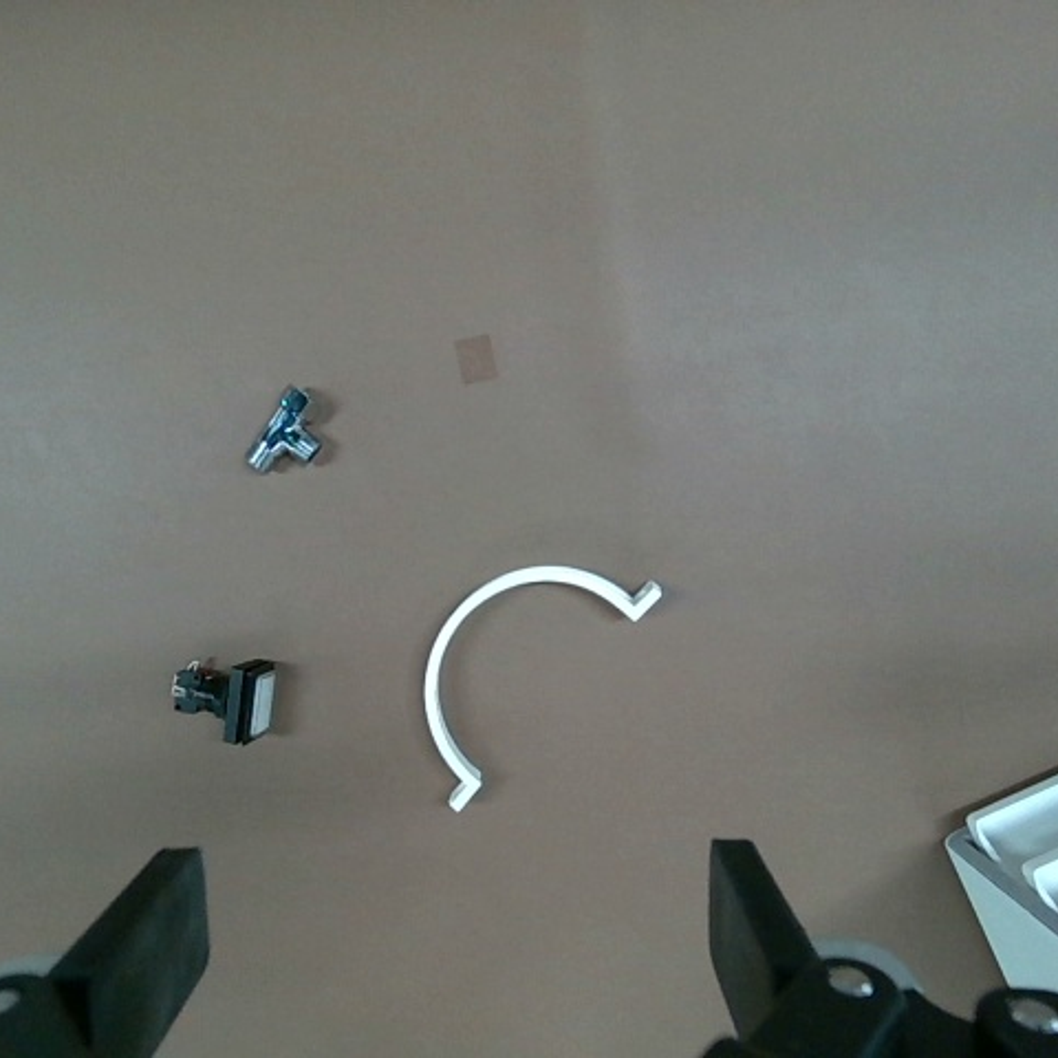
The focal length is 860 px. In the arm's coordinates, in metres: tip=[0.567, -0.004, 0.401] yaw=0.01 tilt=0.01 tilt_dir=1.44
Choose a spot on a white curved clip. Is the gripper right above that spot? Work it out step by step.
White curved clip: at (541, 574)
Spot straight below the gripper: (500, 589)
Error right in the image ~ 0.027 m
Error up in the image ~ 0.010 m
Image right, in the arm's axes = (cos(yaw), sin(yaw)) = (cos(0.01), sin(0.01)) = (1.000, 0.010)
Image up, in the arm's axes = (-sin(yaw), cos(yaw)) = (-0.010, 1.000)
Move = error right * image right + error up * image up = 0.027 * (1.000, 0.010) + 0.010 * (-0.010, 1.000) = (0.027, 0.010) m
Target = tip + move = (0.567, -0.004) + (0.027, 0.010) = (0.594, 0.006) m
Distance to move = sqrt(0.027**2 + 0.010**2) = 0.029 m
Lined up (within 0.02 m)? 0.029 >= 0.02, so no
